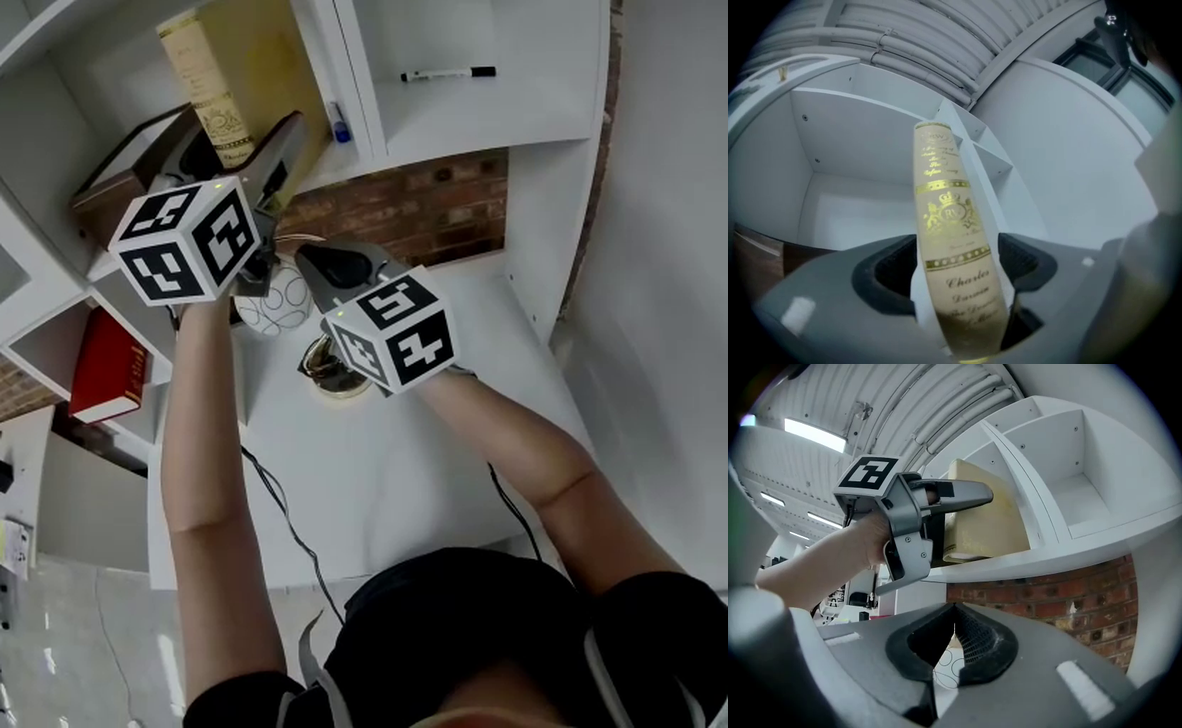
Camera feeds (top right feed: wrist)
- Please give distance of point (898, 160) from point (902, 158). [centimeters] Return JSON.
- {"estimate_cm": 1.4}
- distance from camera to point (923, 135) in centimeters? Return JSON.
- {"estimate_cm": 10.6}
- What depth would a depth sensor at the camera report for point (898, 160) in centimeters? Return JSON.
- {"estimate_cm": 25.9}
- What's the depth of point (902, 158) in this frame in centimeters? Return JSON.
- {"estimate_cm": 25.9}
